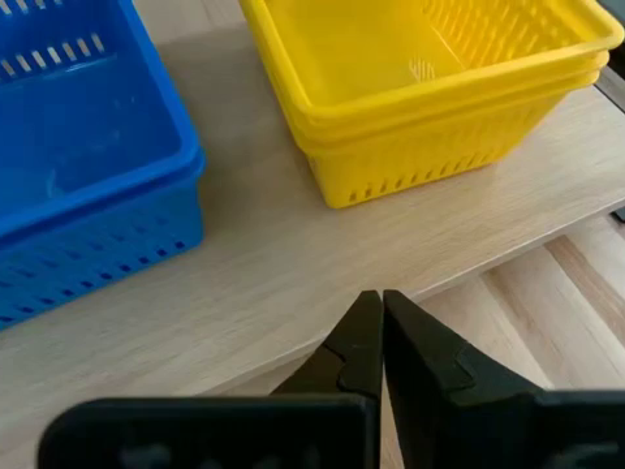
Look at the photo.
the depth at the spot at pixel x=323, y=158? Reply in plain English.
About 5.7 in.

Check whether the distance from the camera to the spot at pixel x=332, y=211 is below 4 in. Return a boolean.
False

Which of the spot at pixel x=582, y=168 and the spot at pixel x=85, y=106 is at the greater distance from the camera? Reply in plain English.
The farther one is the spot at pixel x=85, y=106.

